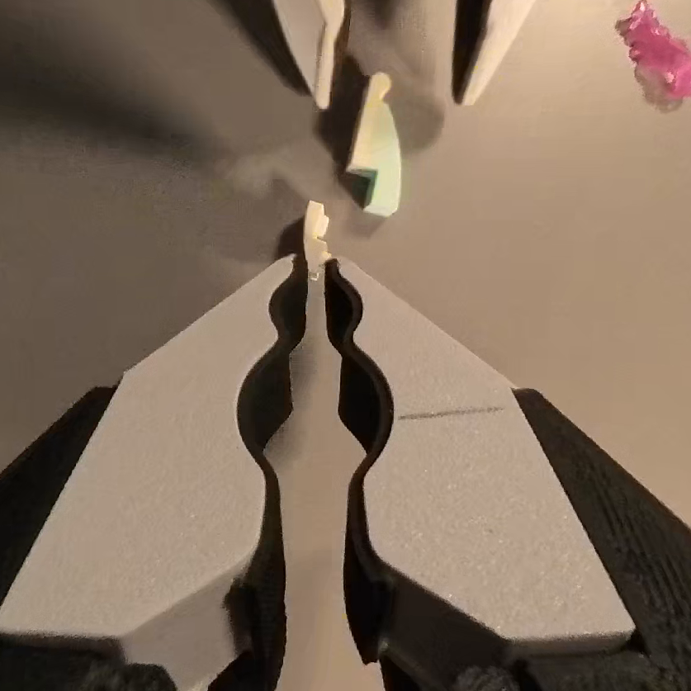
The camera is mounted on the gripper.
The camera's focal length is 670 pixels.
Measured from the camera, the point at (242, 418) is 4in away.
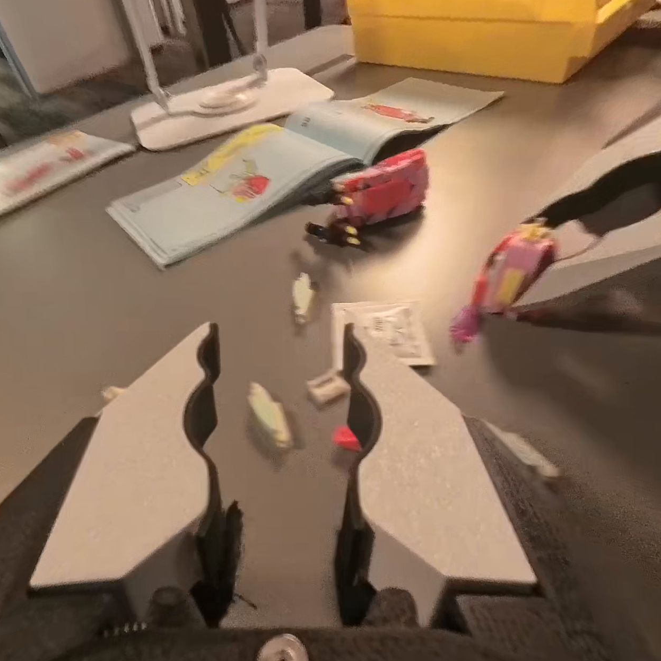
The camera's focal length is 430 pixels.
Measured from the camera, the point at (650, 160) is 9in away.
